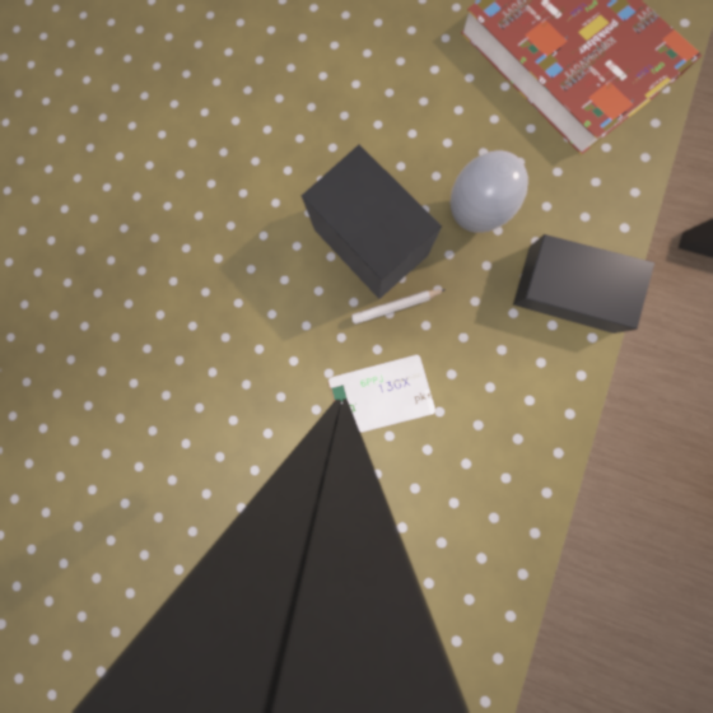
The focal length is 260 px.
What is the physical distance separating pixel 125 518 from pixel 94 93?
43.8cm

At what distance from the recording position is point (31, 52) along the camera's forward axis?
0.283m

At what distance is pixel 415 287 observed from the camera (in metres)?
0.239

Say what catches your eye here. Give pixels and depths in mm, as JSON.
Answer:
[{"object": "box", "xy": [371, 220], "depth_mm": 195}, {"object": "book", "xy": [581, 59], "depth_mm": 229}, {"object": "card", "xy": [385, 392], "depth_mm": 233}, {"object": "ball", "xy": [489, 191], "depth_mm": 190}, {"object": "pencil", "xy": [395, 306], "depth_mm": 231}]

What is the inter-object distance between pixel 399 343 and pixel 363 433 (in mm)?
89

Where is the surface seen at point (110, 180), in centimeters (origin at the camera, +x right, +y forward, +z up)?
(-25.5, 26.6, 18.3)

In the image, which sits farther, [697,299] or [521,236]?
[697,299]

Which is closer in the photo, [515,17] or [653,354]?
[515,17]

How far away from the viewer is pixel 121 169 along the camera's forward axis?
0.266 meters

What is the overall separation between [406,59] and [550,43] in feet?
0.421

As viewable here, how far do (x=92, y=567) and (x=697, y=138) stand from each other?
2.288 metres

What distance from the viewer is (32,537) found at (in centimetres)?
24.2

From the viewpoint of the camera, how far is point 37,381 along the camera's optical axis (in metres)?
0.254

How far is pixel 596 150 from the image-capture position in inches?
9.43

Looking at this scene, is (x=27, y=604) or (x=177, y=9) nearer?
(x=27, y=604)

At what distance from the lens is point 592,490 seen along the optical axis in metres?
1.054

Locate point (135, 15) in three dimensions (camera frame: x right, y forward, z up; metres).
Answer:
(-0.240, 0.279, 0.370)

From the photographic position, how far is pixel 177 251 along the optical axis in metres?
0.255
